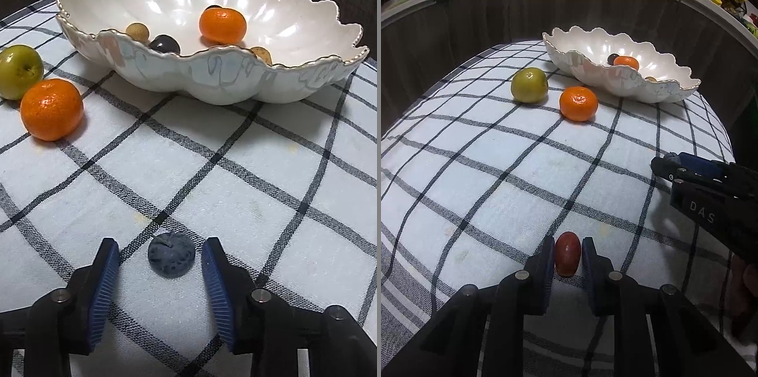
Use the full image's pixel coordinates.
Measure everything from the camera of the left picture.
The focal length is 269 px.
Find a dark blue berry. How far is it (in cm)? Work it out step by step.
Position in the image: (171, 257)
Endpoints: (147, 254), (195, 254)
Size in the image = 195 - 147 = 48 px
True size ≈ 2.2 cm
Distance from the camera = focal length * true size / size in the image = 269 * 2.2 / 48 = 12.3 cm
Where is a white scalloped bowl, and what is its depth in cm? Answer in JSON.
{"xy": [295, 79], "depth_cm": 13.4}
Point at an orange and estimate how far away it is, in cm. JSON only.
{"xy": [51, 109], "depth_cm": 15.5}
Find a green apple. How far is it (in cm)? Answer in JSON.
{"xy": [17, 72], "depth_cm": 17.9}
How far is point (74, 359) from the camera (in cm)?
9.5
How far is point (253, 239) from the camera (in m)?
0.13
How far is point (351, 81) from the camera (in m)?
0.22
